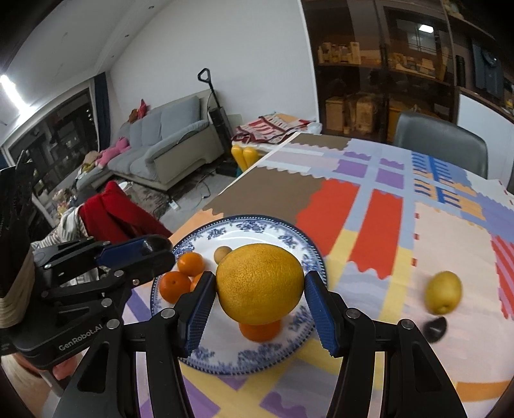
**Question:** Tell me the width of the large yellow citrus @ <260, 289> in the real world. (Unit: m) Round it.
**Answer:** Maybe 0.05m.

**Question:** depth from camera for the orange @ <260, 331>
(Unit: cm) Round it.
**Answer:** 15cm from the camera.

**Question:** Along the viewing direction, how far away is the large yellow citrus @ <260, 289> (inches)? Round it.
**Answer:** Estimated at 4in.

